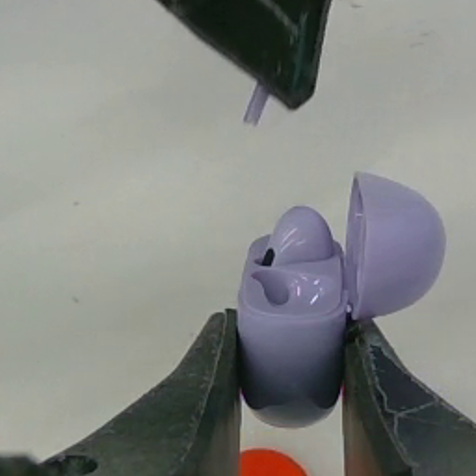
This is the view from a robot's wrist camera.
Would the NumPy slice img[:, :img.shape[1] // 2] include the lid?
no

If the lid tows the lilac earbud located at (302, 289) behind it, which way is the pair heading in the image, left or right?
right

